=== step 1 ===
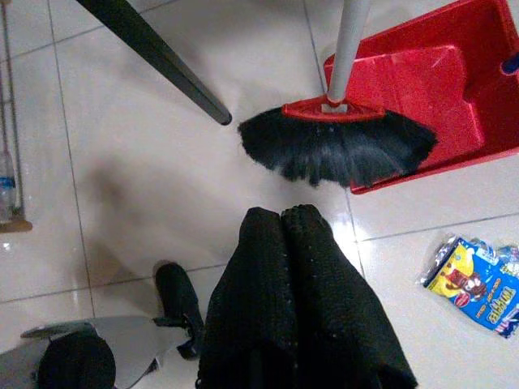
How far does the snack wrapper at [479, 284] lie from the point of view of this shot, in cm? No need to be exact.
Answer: 54cm
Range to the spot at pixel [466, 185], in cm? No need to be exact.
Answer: 55cm
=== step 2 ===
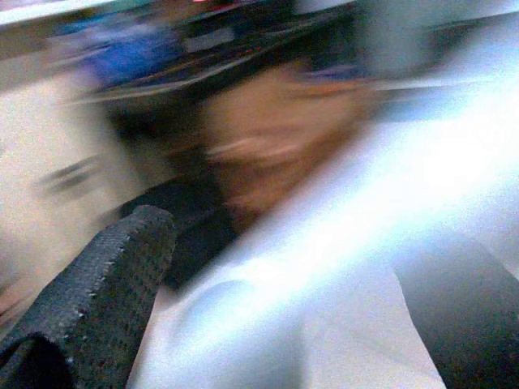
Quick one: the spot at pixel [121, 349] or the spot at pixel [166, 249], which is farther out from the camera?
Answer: The spot at pixel [166, 249]
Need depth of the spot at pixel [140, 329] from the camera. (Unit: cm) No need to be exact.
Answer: 7cm
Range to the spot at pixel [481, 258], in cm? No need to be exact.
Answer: 8cm
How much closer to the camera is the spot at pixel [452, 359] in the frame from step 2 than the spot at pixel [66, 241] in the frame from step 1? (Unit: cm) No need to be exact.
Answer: 62cm
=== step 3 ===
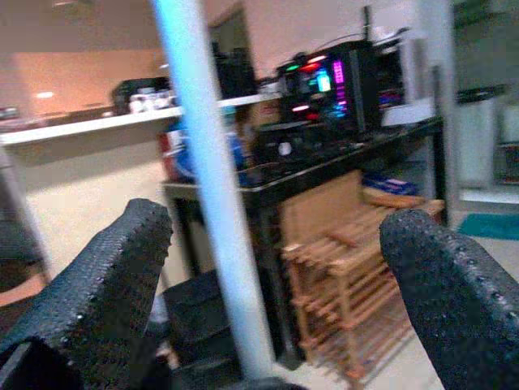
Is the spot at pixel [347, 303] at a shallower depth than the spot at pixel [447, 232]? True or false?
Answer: False
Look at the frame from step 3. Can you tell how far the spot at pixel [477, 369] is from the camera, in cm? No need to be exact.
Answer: 6cm
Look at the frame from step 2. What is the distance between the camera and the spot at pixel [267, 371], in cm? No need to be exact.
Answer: 79cm
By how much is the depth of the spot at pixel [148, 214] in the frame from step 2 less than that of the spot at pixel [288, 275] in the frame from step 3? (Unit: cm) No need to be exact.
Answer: 105cm
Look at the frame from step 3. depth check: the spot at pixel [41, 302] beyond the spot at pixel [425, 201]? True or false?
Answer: False
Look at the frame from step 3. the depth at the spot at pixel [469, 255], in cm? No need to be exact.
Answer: 7cm
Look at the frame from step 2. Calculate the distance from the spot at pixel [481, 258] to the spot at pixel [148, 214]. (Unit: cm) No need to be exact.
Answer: 9cm
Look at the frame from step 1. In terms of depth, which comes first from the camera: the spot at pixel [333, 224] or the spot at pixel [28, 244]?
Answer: The spot at pixel [333, 224]
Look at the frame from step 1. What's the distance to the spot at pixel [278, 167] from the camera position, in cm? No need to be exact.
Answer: 61cm
